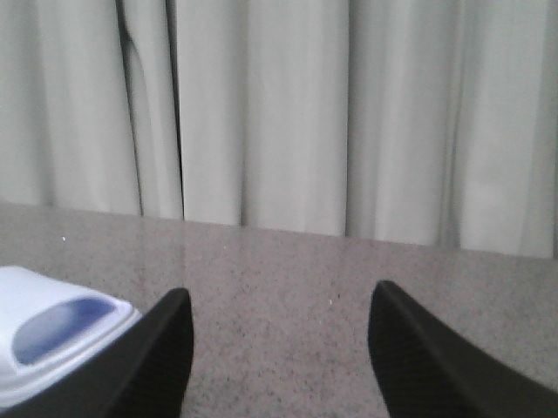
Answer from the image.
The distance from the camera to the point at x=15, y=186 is 73.8 centimetres.
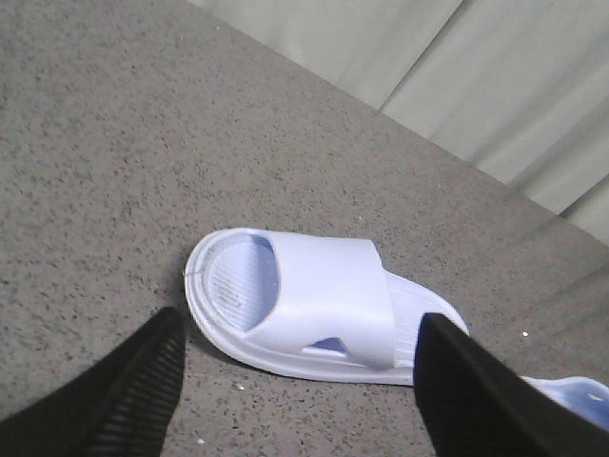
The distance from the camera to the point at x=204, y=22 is 51.7 centimetres.
